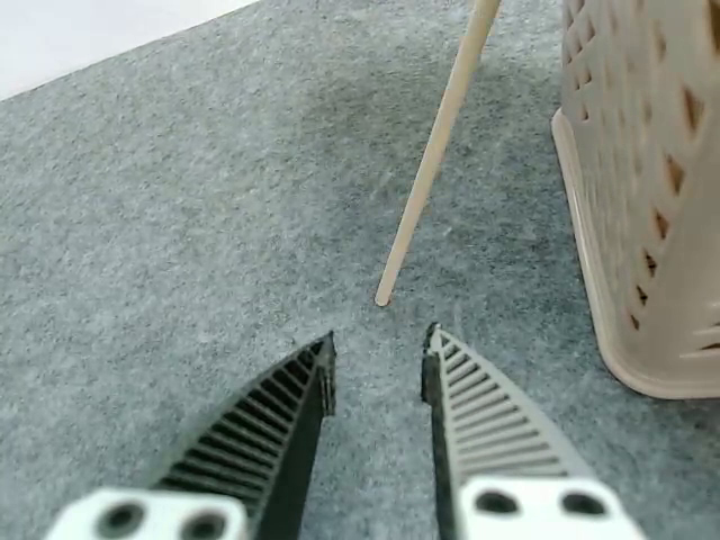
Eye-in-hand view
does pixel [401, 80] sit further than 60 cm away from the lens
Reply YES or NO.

NO

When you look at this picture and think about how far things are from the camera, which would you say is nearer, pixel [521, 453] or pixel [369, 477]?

Pixel [521, 453] is closer to the camera.

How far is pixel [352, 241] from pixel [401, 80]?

Around 10.6 cm.

